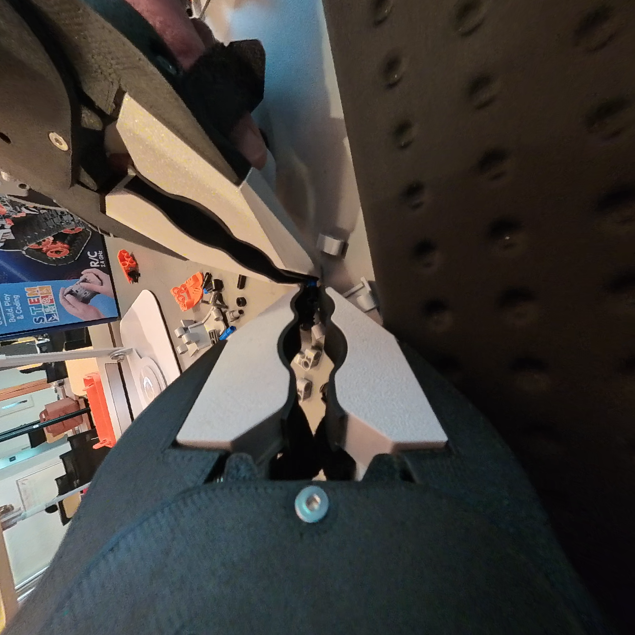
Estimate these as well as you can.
Input: Which is the closer of the two, the spot at <355, 316> or the blue toy box at pixel <49, 288>?
a: the spot at <355, 316>
b: the blue toy box at pixel <49, 288>
Output: a
Input: Next, the distance between the blue toy box at pixel <49, 288> and the white tray at pixel <144, 327>.
a: 3.3 inches
b: 2.0 inches
c: 5.4 inches
Output: c
Input: What's the camera's distance to the spot at <481, 537>?
a: 1.8 inches
b: 3.1 inches
c: 1.0 inches
Output: a
Input: In three-dimensional space, how far apart are the spot at <470, 110> and the spot at <355, 316>?
a: 4.2 inches
b: 2.9 inches
c: 2.0 inches
d: 6.1 inches
Output: b
Input: The spot at <294, 43> closer than the white tray at pixel <144, 327>?
a: Yes
b: No
Output: a
Input: Need depth of the spot at <373, 69> from the camera.
a: 3.9 inches
b: 1.0 inches
c: 2.0 inches
Output: a
Input: Depth of the spot at <110, 44> from the viewer?
a: 1.8 inches
b: 2.9 inches
c: 4.6 inches
d: 7.2 inches
Output: b
